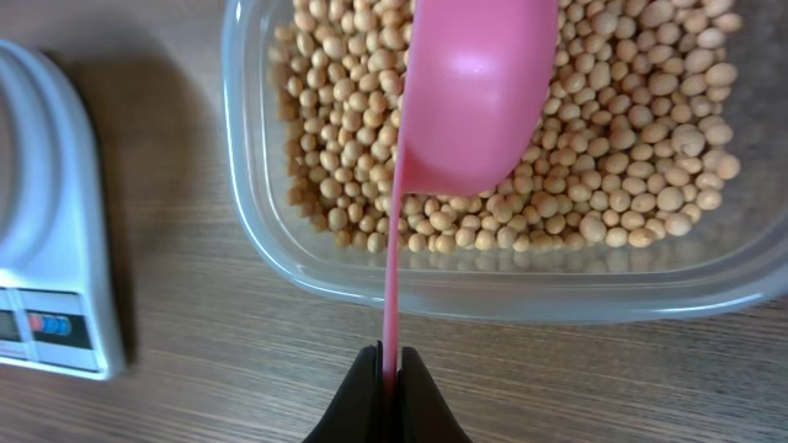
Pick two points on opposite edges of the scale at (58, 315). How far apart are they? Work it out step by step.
Real size: about 19.6 cm
Opposite edges: (62, 73), (62, 373)
Size in the image = 373 - 73 = 300 px
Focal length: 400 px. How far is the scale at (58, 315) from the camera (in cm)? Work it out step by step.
Distance from the camera = focal length * real size / size in the image = 400 * 19.6 / 300 = 26.1 cm
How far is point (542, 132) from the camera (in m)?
0.139
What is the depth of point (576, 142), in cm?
13.2
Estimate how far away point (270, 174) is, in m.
0.133
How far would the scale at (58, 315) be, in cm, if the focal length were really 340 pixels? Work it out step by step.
Distance from the camera = focal length * real size / size in the image = 340 * 19.6 / 300 = 22.2 cm
